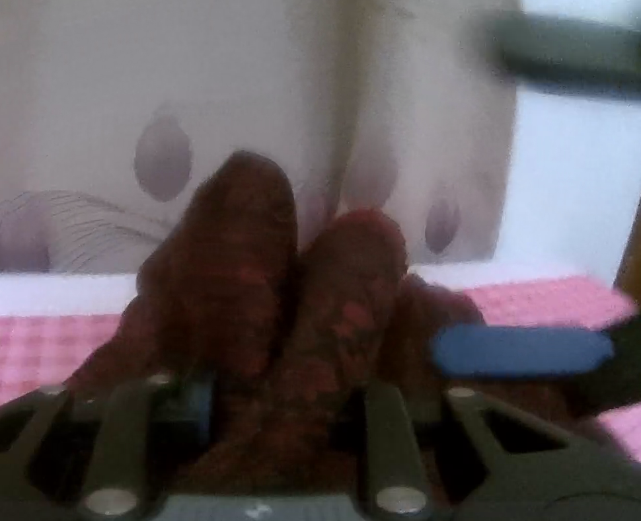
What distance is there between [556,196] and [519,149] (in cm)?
11.5

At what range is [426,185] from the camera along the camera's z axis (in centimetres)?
52.4

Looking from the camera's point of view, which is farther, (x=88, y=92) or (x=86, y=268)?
(x=86, y=268)

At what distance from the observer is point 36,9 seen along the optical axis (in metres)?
0.311

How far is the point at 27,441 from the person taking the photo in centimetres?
6.8

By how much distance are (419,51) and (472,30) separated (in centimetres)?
7.3

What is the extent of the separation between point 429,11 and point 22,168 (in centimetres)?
40.4

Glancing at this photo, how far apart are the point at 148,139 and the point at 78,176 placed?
7.0 centimetres

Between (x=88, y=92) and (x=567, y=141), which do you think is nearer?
(x=88, y=92)

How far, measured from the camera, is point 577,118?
1.924 feet

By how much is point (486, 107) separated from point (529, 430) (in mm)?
497

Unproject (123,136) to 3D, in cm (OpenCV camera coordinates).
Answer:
(-16.7, -10.6, 39.2)

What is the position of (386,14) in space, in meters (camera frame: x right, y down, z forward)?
(0.060, -0.205, 0.380)

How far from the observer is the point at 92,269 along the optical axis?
0.434 meters

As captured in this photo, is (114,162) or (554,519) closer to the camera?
(554,519)

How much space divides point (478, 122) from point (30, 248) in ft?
1.560

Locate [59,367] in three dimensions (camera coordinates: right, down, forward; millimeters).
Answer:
(-177, 76, 301)

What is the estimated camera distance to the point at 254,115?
16.90 inches

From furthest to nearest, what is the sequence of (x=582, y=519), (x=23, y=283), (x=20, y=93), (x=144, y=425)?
(x=23, y=283) > (x=20, y=93) > (x=144, y=425) > (x=582, y=519)

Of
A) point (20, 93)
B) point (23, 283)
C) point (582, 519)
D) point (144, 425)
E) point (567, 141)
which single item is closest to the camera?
point (582, 519)

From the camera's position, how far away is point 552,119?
56.7cm

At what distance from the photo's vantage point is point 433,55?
455mm

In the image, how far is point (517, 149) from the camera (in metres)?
0.562
